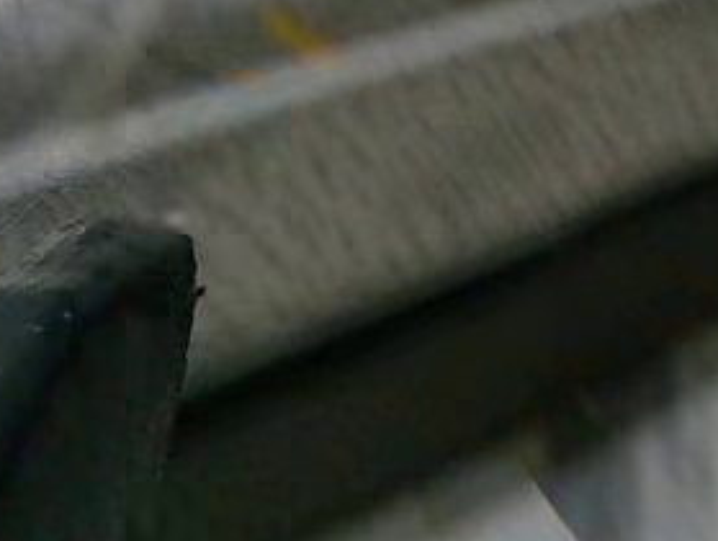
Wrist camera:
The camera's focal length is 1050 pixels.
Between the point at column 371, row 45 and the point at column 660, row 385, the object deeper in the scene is the point at column 660, row 385.
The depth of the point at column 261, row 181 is 38.8 cm.
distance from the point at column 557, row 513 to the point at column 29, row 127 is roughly 46.0 cm
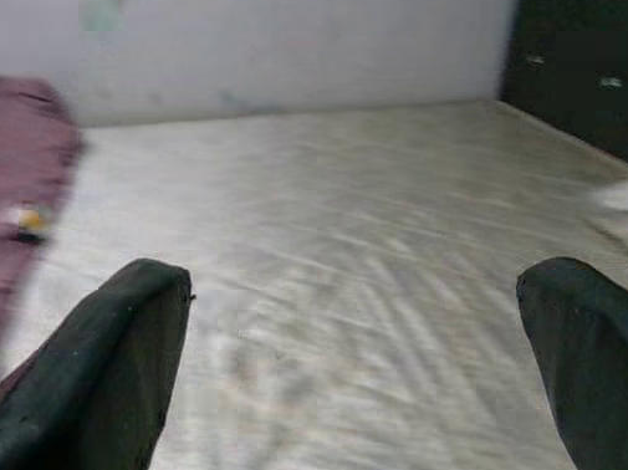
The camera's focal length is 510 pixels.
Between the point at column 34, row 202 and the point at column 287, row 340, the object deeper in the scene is the point at column 34, row 202.
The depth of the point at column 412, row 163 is 112.0 cm.
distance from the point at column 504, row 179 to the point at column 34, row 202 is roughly 90.0 cm
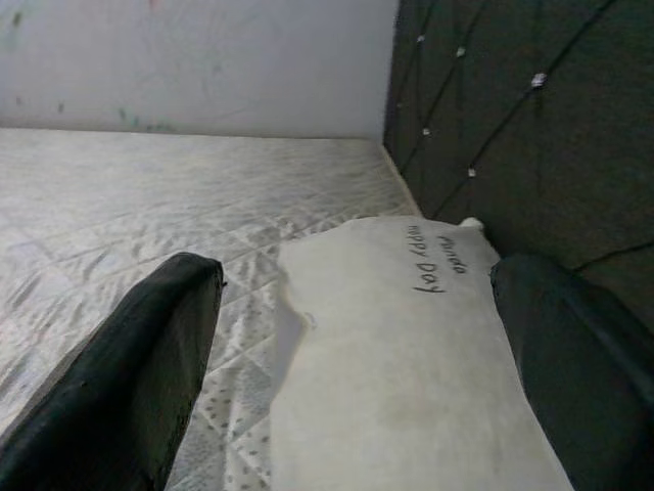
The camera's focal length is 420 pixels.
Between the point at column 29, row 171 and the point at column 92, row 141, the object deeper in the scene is the point at column 92, row 141.
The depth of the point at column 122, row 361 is 6.0 cm.
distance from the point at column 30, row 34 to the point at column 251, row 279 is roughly 105.5 cm
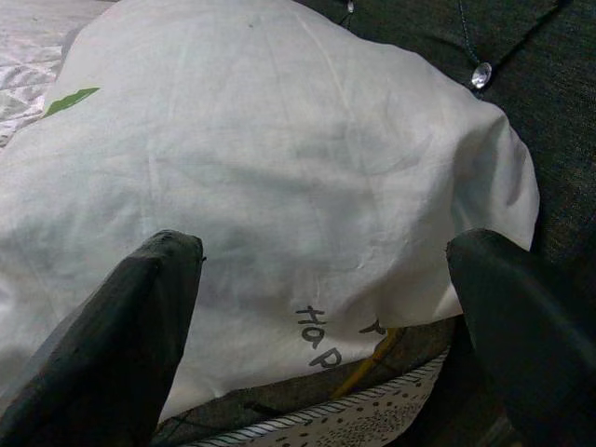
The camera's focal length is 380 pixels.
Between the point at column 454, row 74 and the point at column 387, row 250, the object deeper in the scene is the point at column 454, row 74.
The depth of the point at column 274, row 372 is 22.7 cm.
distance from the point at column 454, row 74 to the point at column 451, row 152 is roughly 14.6 cm
